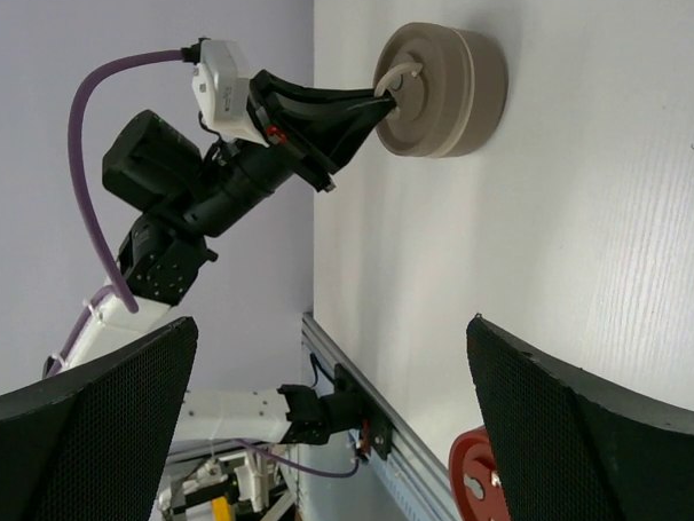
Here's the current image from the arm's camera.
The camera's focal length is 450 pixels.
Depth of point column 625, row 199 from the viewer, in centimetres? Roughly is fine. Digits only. 30
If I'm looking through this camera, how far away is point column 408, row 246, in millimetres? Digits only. 568
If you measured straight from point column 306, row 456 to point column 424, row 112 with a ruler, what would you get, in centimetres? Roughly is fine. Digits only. 92
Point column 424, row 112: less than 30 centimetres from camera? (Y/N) N
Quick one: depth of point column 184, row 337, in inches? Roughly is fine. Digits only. 5
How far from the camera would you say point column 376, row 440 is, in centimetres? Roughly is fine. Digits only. 69
